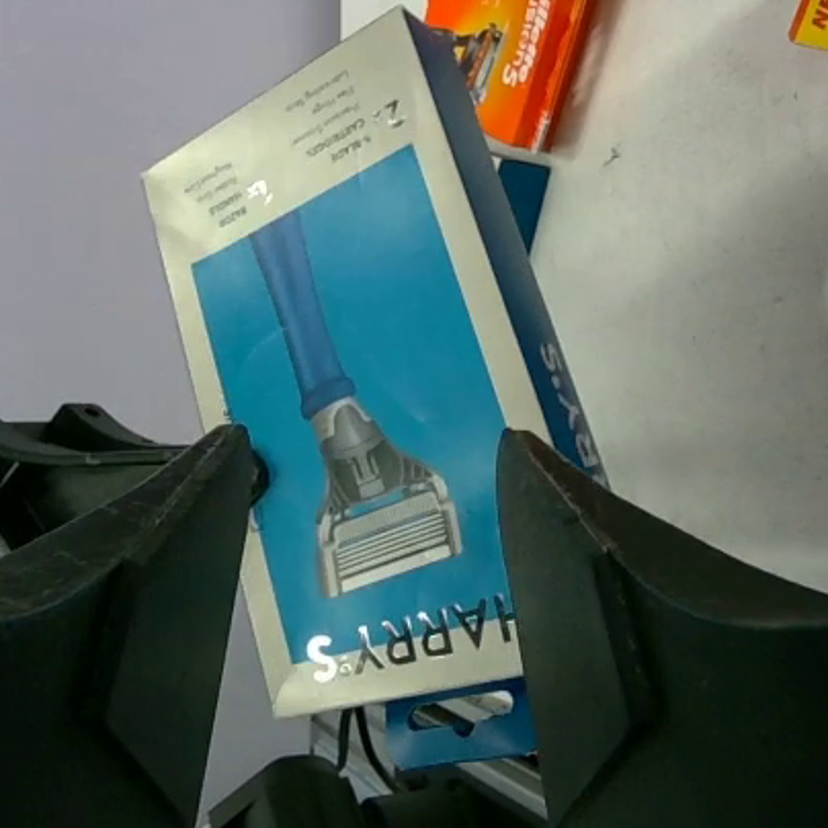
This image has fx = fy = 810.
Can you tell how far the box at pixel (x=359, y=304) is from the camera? 23.8 cm
